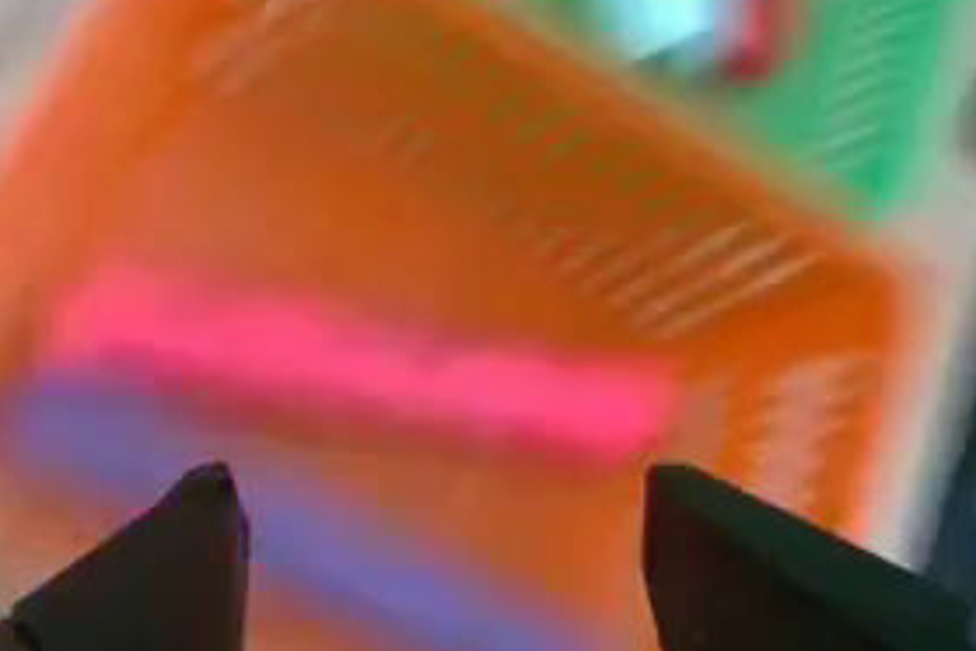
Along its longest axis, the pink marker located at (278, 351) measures 125 mm.
